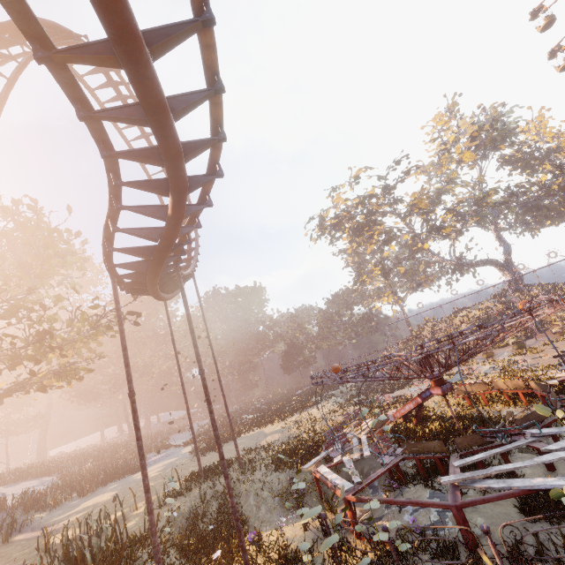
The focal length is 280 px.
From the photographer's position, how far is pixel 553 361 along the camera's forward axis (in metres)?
18.3

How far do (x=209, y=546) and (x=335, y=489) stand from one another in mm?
5311

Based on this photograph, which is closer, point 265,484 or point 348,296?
point 265,484

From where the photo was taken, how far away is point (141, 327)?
59.0m

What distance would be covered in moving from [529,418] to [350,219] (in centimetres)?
3410

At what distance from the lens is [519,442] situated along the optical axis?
25.7 feet

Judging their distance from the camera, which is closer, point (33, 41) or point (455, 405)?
point (33, 41)

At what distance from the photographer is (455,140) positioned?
45.9m

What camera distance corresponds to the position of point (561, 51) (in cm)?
3347

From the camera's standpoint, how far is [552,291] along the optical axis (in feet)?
107

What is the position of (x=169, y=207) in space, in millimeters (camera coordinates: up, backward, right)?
(1612, -6105, -2452)

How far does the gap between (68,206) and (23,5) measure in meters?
19.8

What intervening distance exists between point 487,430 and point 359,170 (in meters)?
33.2

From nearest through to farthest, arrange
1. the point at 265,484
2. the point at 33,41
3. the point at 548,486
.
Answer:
1. the point at 33,41
2. the point at 548,486
3. the point at 265,484

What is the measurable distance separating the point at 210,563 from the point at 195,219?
10631 millimetres

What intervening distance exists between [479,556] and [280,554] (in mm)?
5017

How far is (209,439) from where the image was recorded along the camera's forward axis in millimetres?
27172

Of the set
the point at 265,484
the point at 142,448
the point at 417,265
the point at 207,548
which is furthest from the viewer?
the point at 417,265

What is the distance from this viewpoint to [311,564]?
7.71 meters

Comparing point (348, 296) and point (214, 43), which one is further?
point (348, 296)

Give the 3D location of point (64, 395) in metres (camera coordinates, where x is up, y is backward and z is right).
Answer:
(-26.63, -66.31, -51.29)

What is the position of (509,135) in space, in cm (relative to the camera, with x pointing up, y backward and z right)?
(2076, -3991, 3211)

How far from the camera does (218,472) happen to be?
47.9 ft
